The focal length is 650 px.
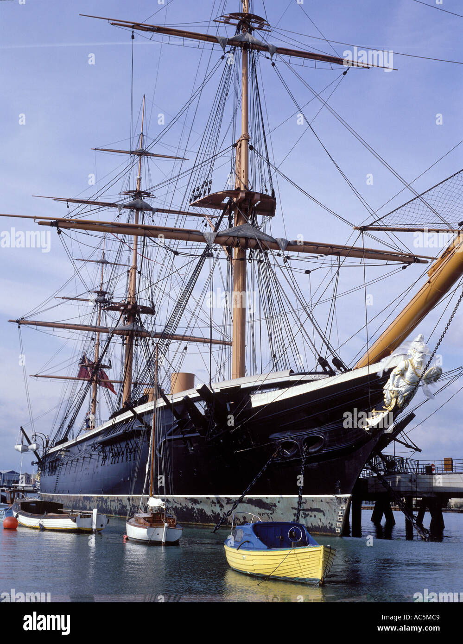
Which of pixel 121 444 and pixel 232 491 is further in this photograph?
pixel 121 444

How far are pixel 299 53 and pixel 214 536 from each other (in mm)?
25359

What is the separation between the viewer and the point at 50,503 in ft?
120

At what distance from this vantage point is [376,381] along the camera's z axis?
78.5ft

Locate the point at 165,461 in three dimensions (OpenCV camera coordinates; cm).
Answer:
(-318, 673, 3128)

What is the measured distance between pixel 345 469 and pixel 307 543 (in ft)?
24.9

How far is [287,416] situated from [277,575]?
9151 millimetres

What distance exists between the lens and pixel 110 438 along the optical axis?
39.4 metres

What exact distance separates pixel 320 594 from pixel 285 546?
2.57 m

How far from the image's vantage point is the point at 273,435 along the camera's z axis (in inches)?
1027

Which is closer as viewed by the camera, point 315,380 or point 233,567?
point 233,567

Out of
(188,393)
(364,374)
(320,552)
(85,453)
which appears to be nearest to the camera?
(320,552)

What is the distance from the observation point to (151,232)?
32.8m

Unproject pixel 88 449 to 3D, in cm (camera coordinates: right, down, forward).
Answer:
(-1027, 915, 4656)

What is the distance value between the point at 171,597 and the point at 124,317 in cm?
4238

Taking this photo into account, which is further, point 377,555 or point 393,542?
point 393,542

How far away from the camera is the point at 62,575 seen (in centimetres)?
1805

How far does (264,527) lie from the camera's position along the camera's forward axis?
18250 millimetres

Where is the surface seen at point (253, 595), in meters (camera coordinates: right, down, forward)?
(0.52, 6.47, 15.30)

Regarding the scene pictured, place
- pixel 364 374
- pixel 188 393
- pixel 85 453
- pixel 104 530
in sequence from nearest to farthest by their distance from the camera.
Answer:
pixel 364 374 → pixel 188 393 → pixel 104 530 → pixel 85 453

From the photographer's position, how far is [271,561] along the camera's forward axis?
17.0 metres

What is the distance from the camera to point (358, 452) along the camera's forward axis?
24.4 meters

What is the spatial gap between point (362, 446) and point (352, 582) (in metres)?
7.55
